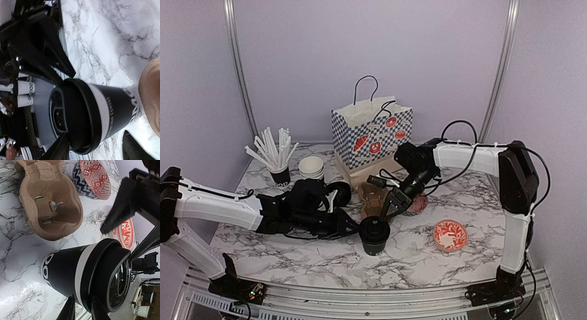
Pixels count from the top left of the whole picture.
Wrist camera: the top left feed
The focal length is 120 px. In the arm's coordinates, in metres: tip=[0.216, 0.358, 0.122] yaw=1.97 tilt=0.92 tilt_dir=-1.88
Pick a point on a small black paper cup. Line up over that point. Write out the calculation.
Small black paper cup: at (103, 106)
Going straight down, the gripper lands at: (96, 137)
Gap right in the picture: about 0.000 m
Gap up in the picture: about 0.027 m
Picture right, in the arm's axes = (cos(yaw), sin(yaw)) = (cos(1.97), sin(1.97)) = (-0.389, 0.921)
Picture up, in the arm's axes = (-sin(yaw), cos(yaw)) = (-0.921, -0.389)
Move = gap right * picture right + gap up * picture up = 0.000 * (-0.389, 0.921) + 0.027 * (-0.921, -0.389) = (-0.025, -0.011) m
New position = tip + move = (0.216, 0.358) + (-0.025, -0.011) = (0.191, 0.347) m
Distance to move = sqrt((-0.025)^2 + (-0.011)^2) = 0.027 m
Lined up before moving (within 0.02 m)? 0.027 >= 0.02, so no
